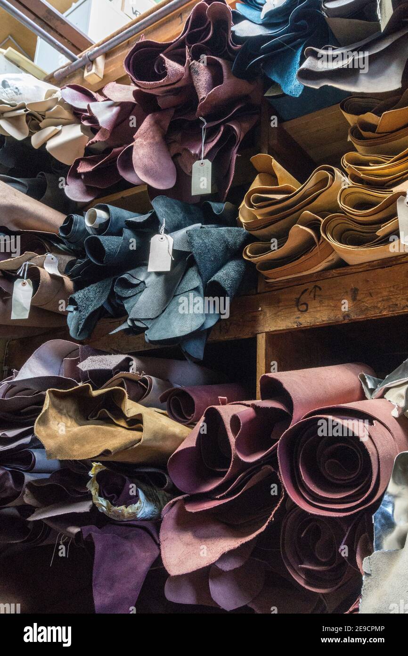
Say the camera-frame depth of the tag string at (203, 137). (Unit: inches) 61.9 in.
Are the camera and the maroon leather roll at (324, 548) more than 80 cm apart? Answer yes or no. Yes.
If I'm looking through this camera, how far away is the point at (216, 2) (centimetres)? 156.1 cm.
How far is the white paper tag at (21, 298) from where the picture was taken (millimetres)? 1688 mm.
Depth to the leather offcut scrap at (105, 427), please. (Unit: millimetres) 1304 mm.
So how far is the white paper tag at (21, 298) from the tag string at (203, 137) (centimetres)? 48.9 cm.
